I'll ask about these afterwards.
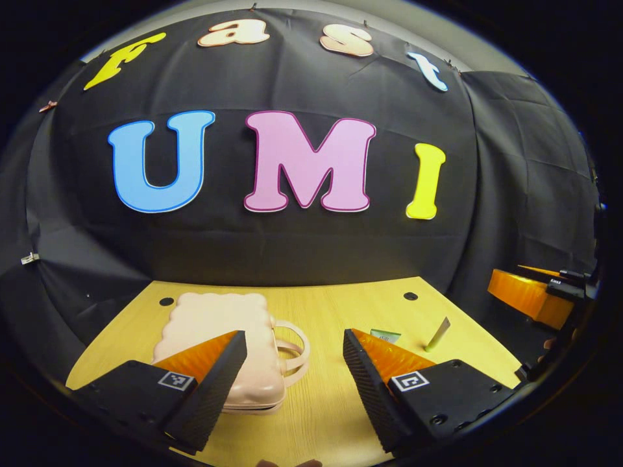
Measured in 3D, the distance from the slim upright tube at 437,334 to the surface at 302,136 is sixty-seven centimetres.
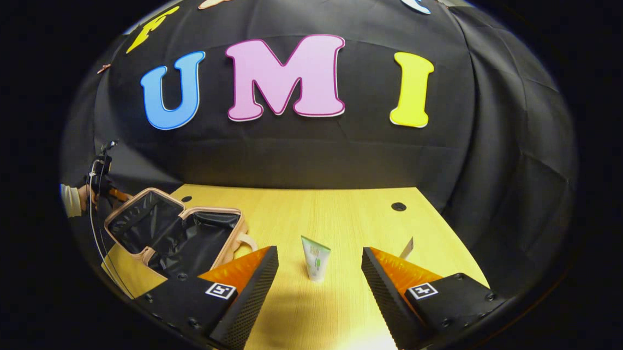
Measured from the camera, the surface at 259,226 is fifty centimetres away.
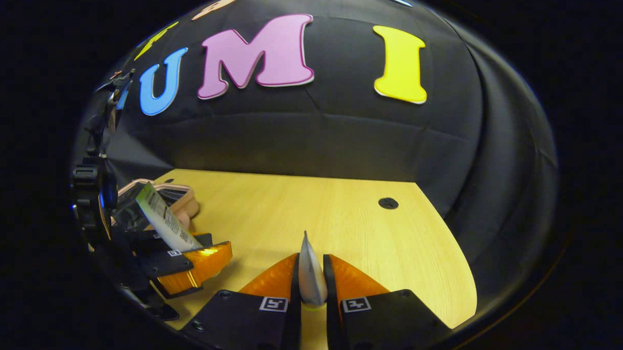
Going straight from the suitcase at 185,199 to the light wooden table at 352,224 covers forty centimetres.
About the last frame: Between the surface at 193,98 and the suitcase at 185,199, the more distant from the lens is the surface at 193,98.
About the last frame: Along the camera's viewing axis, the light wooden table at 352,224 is thirty-three centimetres out.
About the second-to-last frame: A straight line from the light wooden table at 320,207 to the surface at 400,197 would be thirty-one centimetres long.
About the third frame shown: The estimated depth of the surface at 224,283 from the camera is eighteen centimetres.
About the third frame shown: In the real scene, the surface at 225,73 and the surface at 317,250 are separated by fifty-five centimetres, point to point.
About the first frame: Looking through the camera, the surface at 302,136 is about forty-nine centimetres away.
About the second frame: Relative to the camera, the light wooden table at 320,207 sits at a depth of fifty-eight centimetres.
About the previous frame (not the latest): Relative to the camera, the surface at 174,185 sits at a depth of sixty-eight centimetres.
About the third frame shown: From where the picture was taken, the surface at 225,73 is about thirty-four centimetres away.
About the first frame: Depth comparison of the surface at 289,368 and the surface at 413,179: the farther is the surface at 413,179.
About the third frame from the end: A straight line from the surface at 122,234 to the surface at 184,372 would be seventy-one centimetres long.
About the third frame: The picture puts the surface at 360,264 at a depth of twenty-three centimetres.
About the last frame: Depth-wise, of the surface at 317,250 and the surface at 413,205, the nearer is the surface at 317,250.
